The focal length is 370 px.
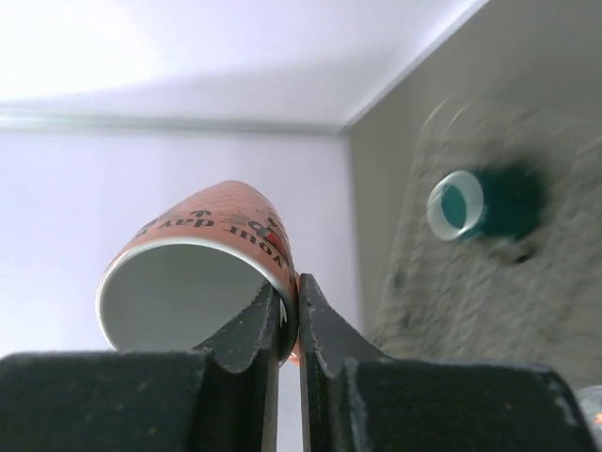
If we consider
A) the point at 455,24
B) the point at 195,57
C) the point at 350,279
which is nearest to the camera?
the point at 455,24

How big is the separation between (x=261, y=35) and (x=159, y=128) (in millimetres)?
379

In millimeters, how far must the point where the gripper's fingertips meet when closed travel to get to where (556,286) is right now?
379

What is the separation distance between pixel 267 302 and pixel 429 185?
1.823 feet

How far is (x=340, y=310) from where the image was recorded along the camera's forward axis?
0.93 meters

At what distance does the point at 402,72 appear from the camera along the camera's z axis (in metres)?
0.68

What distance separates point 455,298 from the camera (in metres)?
0.55

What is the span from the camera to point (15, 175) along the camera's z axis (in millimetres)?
750

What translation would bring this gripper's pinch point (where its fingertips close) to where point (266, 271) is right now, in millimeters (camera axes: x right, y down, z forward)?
(-7, -7, -32)

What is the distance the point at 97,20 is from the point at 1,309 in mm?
590

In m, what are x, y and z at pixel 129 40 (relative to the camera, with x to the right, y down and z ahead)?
(-0.266, -0.291, 0.565)

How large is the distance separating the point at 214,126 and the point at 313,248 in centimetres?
37.7

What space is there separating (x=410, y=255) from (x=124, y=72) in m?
0.61

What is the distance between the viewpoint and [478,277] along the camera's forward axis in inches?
19.94

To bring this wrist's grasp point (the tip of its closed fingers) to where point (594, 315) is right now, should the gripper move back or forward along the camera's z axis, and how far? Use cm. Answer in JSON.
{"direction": "forward", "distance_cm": 21.3}

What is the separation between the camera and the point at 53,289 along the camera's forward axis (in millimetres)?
755

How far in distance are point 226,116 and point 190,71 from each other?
0.20 m

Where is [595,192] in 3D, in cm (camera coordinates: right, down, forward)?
(28.8, -3.6, 35.6)

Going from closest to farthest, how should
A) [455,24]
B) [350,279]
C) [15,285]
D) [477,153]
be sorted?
[477,153] → [455,24] → [15,285] → [350,279]

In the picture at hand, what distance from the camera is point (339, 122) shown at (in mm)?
934

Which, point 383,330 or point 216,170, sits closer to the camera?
point 383,330

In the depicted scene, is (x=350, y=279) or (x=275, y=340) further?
(x=350, y=279)

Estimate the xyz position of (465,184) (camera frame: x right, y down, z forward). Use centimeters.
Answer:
(17.7, -4.8, 39.5)

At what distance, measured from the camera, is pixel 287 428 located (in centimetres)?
86.5

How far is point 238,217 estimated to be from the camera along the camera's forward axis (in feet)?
0.43

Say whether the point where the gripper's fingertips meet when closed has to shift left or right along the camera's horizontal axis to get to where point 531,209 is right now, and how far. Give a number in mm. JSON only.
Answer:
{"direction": "right", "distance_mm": 251}
